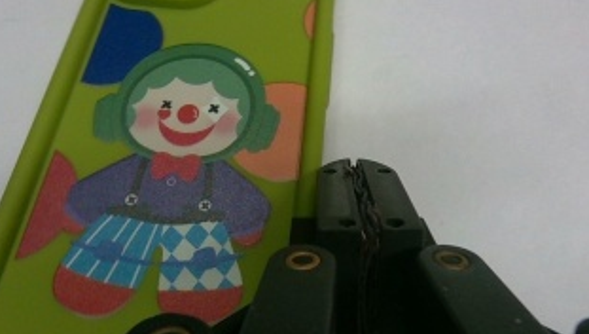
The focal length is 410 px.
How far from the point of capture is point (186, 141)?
11.1 cm

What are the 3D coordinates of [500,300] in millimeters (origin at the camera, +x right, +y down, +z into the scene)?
(28, 18, 54)

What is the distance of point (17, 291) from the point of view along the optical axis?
9.6 centimetres

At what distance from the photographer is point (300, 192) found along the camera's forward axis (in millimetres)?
105

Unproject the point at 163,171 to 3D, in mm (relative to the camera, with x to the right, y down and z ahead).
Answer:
(-33, 1, 107)

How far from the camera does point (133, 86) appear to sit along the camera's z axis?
11.8 centimetres

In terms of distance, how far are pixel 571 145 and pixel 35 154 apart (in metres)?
0.152

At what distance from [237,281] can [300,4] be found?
0.085 metres

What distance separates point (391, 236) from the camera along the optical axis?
2.60 inches

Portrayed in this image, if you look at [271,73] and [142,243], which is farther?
[271,73]

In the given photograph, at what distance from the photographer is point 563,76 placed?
0.436 feet

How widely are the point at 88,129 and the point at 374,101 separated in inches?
3.23

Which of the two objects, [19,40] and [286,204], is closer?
[286,204]

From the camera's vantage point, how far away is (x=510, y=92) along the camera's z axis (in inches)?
5.13

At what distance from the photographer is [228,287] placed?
3.78 inches

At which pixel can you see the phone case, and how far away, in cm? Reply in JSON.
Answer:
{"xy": [150, 173], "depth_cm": 10.7}

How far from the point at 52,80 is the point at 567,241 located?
0.150 m

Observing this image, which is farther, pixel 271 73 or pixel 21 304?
pixel 271 73
